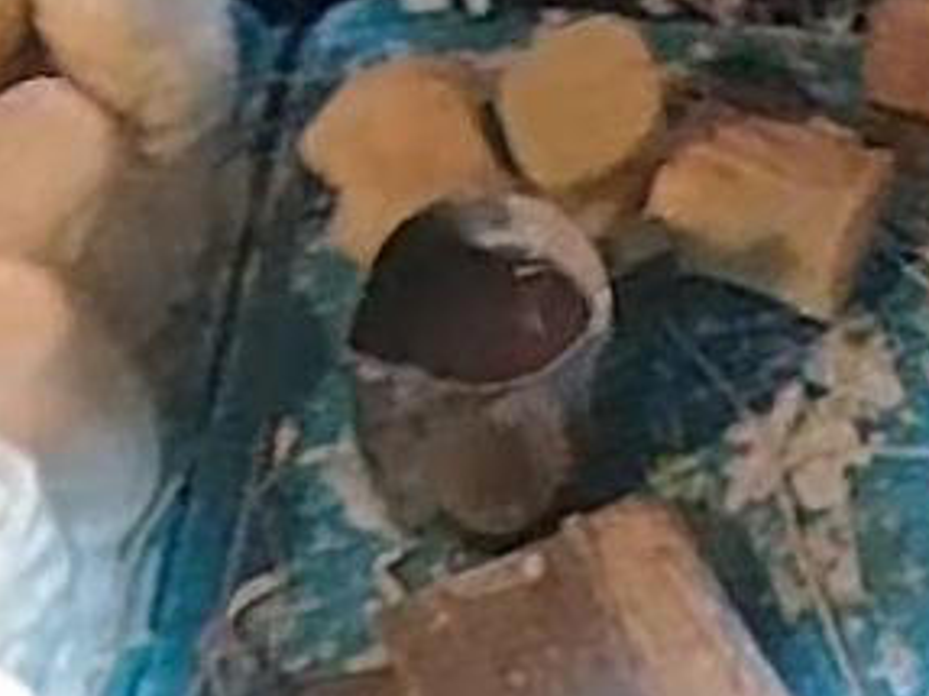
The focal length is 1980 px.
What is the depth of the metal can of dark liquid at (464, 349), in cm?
70.3
